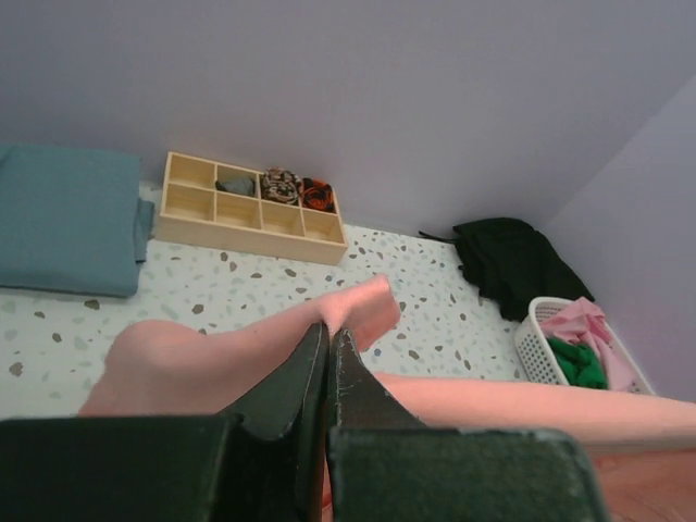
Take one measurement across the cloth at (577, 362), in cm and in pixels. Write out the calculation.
Physical size ~ 6.3 cm
Opposite edges: (562, 371), (594, 354)
Size in pixels = sqrt((594 - 562)**2 + (371 - 354)**2) = 36 px
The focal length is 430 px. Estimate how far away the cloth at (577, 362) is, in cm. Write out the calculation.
Distance from the camera = focal length * physical size / size in pixels = 430 * 6.3 / 36 = 75.2 cm
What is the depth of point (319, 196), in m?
0.806
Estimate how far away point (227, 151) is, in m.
0.739
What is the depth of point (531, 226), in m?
1.043
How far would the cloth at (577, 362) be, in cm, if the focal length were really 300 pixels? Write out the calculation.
Distance from the camera = focal length * physical size / size in pixels = 300 * 6.3 / 36 = 52.5 cm
